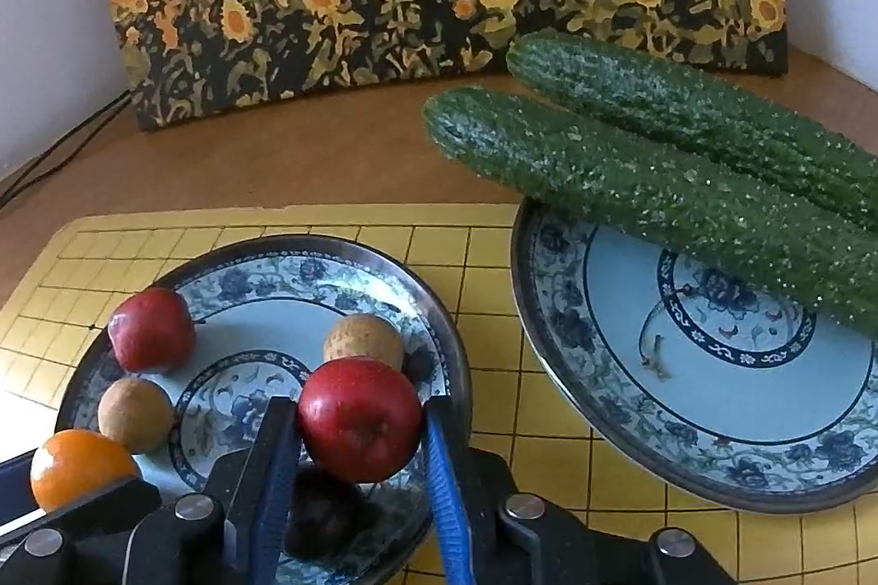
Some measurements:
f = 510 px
Operator: Which way would a fan aimed from the tan fruit located at (136, 413) at the red fruit located at (360, 413) push the air, left or right as seen by the camera?
Robot: right
Operator: Numbering the items starting from the image's left edge, which gets number 1, the tan fruit located at (136, 413) or the red fruit located at (360, 413)?
Robot: the tan fruit
